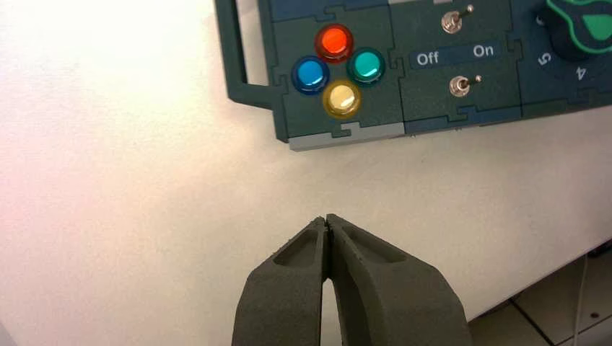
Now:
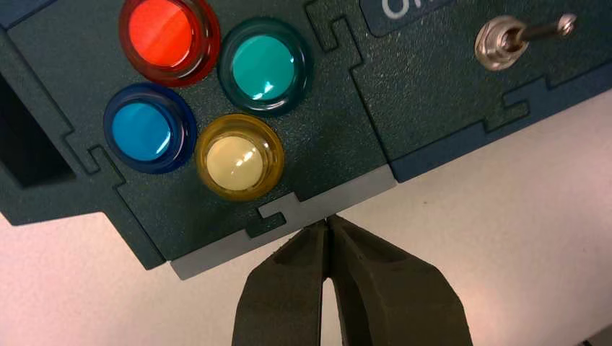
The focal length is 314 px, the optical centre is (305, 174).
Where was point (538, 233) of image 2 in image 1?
[492, 196]
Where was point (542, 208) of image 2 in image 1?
[495, 179]
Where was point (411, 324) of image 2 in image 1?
on the gripper
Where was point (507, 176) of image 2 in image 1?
[474, 153]
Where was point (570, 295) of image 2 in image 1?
[513, 248]
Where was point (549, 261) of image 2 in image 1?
[499, 218]
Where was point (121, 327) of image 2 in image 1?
[208, 214]
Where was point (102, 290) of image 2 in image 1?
[205, 184]
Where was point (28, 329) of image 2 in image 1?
[147, 203]
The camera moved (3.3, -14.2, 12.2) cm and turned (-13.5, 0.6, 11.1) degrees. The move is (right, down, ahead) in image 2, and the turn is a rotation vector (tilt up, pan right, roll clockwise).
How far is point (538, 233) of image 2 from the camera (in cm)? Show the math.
In image 1: (492, 196)
Lens distortion: small
Without the rotation = (492, 196) rotated by (13.5, -0.6, -11.1) degrees = (486, 85)
Shift in y = 85 - 233 = -148 px
Pixels from centre = 85 - 174 = -89 px
Depth = (focal length * move down - pixels from centre * move ahead) / shift = (314 * (-14.2) - (-89) * 12.2) / (-148) = (-4458.8 - (-1085.8)) / (-148) = -3373 / (-148) = 22.8 cm
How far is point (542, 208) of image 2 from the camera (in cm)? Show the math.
In image 1: (495, 179)
Lens distortion: small
Without the rotation = (495, 179) rotated by (13.5, -0.6, -11.1) degrees = (488, 66)
Shift in y = 66 - 208 = -142 px
Pixels from centre = 66 - 174 = -108 px
Depth = (focal length * move down - pixels from centre * move ahead) / shift = (314 * (-14.2) - (-108) * 12.2) / (-142) = (-4458.8 - (-1317.6)) / (-142) = -3141.2 / (-142) = 22.1 cm
